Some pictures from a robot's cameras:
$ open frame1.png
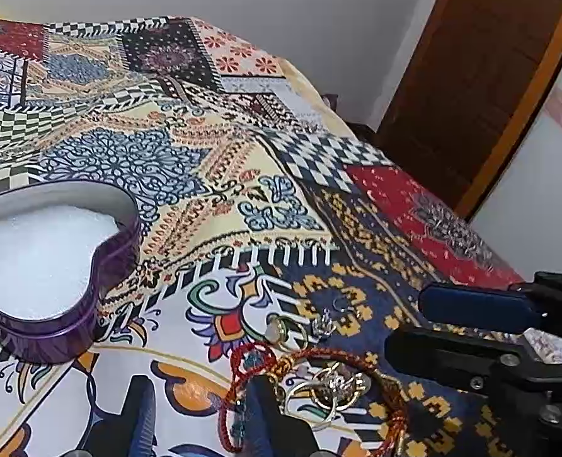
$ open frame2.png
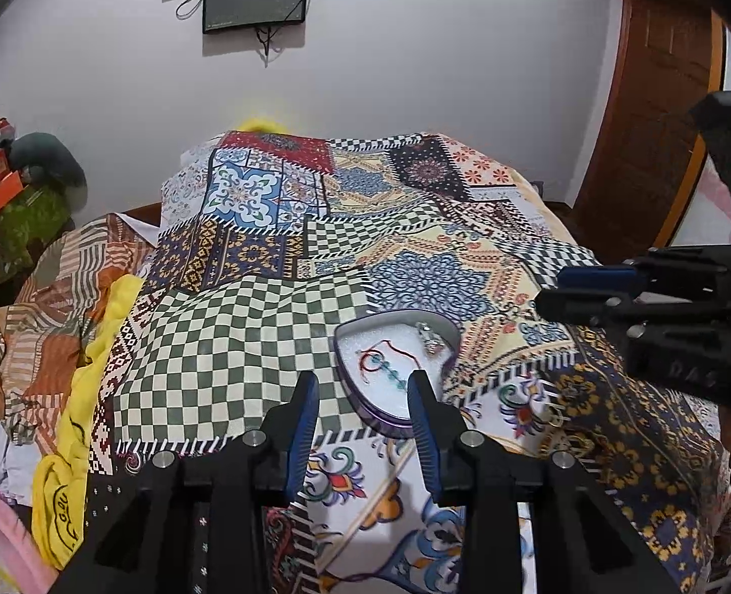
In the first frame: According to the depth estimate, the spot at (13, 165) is 0.234 m from the camera.
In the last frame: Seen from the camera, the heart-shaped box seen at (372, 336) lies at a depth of 0.249 m.
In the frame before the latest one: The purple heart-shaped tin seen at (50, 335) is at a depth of 0.138 m.
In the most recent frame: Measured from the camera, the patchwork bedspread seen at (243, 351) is 0.245 m away.
